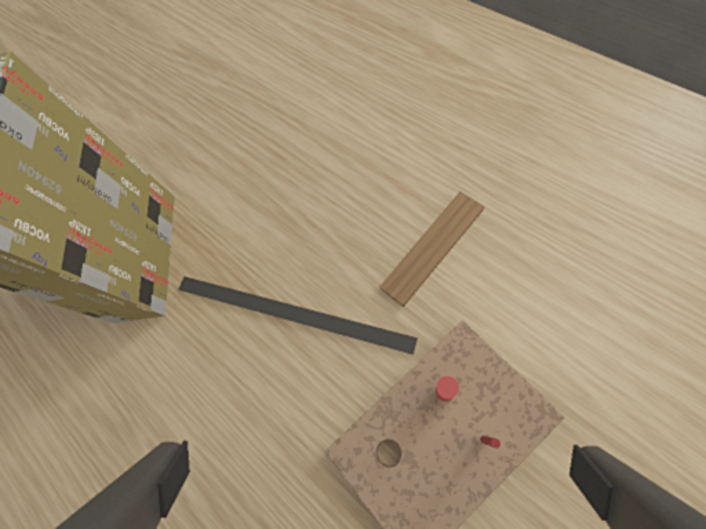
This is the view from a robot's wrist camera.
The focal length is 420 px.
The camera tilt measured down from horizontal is 67°.
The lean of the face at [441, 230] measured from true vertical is 90°.
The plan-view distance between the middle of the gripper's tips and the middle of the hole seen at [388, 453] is 0.013 m.
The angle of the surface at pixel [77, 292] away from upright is 0°.
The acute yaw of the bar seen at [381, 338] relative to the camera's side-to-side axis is 17°.
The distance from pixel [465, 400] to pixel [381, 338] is 0.059 m.
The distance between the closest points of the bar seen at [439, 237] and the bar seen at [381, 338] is 0.017 m.
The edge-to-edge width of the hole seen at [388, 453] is 0.014 m.
